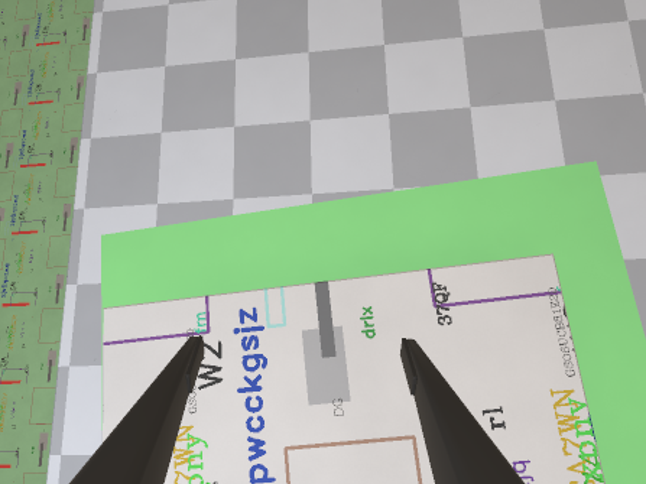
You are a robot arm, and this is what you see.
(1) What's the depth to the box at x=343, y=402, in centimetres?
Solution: Looks like 19.9 cm.
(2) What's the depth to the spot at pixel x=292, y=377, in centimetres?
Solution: Looks like 20.4 cm.
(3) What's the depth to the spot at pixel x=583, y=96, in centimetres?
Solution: Looks like 29.0 cm.
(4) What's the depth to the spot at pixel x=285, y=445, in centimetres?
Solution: Looks like 19.7 cm.
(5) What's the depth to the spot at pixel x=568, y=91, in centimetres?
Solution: Looks like 29.1 cm.
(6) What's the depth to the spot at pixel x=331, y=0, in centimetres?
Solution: Looks like 32.6 cm.
